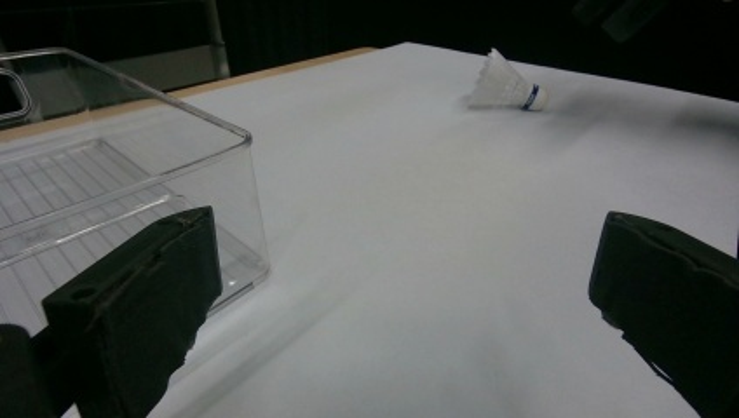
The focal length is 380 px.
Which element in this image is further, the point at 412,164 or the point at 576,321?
the point at 412,164

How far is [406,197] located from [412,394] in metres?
0.143

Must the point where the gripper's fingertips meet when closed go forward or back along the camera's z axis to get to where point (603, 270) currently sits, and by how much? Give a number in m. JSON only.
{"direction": "back", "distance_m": 0.031}

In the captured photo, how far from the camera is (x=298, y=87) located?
466 millimetres

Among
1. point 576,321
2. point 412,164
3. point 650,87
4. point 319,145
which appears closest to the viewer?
point 576,321

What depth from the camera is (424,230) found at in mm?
236

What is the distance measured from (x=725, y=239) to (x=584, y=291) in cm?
12.3

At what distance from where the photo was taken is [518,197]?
0.270m

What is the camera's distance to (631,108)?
0.430 metres

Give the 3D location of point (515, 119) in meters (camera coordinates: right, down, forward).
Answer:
(0.151, -0.094, 0.394)

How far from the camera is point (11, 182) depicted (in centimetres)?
27.1

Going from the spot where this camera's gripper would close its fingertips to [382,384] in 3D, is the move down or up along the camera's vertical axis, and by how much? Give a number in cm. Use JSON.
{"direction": "down", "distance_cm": 6.4}

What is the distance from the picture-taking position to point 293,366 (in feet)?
0.520

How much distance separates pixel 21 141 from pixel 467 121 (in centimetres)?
40.2

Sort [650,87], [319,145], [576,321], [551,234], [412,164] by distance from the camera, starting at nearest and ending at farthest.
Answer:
[576,321], [551,234], [412,164], [319,145], [650,87]

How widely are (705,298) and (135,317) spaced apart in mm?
93

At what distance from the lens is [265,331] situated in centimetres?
17.2

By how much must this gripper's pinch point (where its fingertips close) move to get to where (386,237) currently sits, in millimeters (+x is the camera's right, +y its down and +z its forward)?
(0, 10, 116)

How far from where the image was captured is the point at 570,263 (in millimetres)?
215

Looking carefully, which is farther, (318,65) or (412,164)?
(318,65)

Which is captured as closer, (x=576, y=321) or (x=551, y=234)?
(x=576, y=321)

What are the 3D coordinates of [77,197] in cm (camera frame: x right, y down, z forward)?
(-20.2, -0.8, 25.9)

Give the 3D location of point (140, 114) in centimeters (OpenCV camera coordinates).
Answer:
(-14.3, -6.0, 23.5)

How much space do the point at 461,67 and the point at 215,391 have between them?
1.741 feet

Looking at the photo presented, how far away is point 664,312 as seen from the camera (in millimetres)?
69

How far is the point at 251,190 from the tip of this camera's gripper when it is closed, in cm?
8.4

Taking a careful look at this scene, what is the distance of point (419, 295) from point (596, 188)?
0.182 meters
